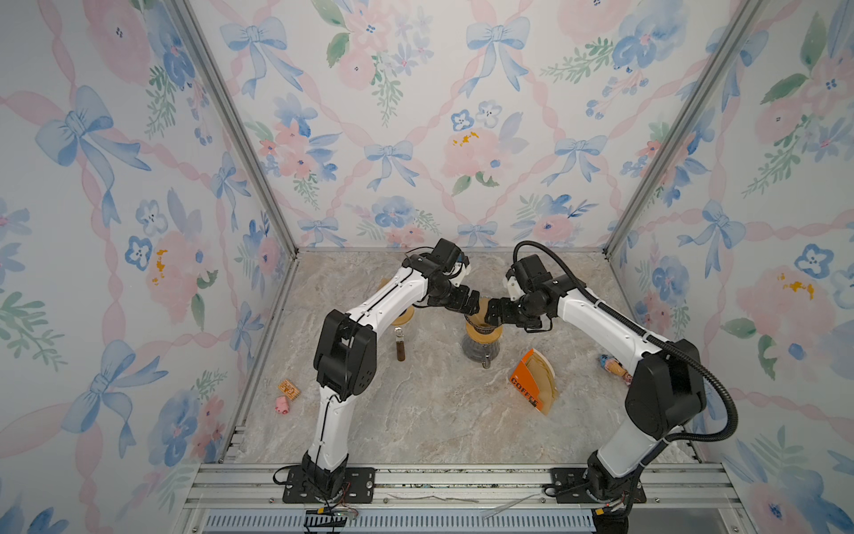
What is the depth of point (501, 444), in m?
0.820
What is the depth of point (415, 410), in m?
0.871
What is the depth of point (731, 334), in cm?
76.5
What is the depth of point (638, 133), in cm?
95.2
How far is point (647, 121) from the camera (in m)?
0.924
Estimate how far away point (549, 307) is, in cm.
65.5
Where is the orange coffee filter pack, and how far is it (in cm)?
(535, 379), 86.5 cm
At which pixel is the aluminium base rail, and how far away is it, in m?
(491, 492), 0.752 m
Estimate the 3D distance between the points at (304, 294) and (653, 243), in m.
1.143
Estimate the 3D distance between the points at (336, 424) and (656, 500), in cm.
72.7
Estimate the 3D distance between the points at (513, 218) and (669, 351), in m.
0.773
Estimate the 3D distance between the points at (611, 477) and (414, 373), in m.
0.509
